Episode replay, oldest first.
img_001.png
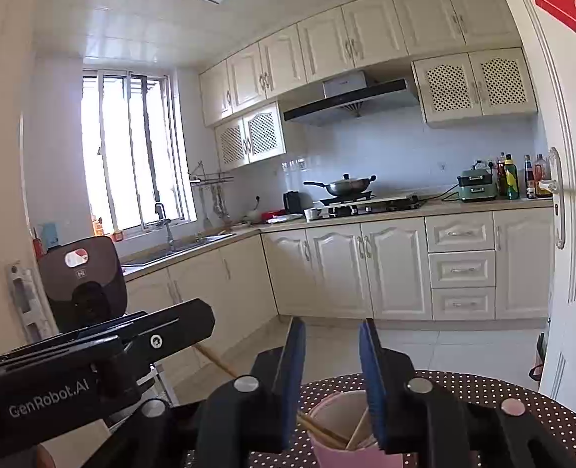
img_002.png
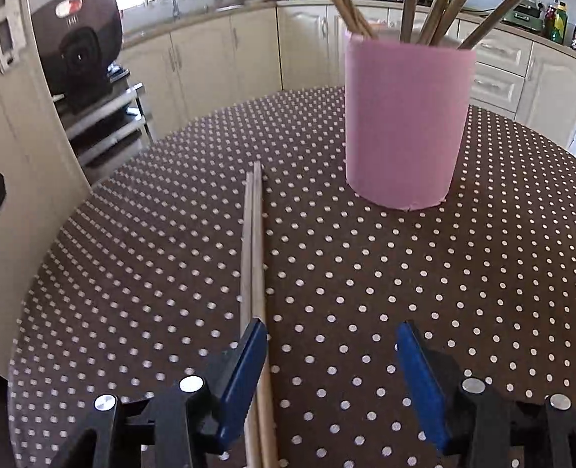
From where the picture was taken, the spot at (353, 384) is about 0.12 m away.
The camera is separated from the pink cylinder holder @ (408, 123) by 0.16 m.
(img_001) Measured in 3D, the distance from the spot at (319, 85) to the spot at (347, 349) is 1.83 m.
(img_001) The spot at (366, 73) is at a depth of 1.89 m.
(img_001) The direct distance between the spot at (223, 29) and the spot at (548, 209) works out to 2.48 m.
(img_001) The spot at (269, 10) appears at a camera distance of 1.79 m.
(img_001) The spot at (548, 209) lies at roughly 1.22 m from the camera.
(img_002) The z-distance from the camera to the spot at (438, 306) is 0.14 m.
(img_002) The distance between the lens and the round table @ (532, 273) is 0.14 m.
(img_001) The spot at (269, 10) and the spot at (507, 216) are 2.06 m apart.
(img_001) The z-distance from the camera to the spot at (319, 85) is 2.08 m.
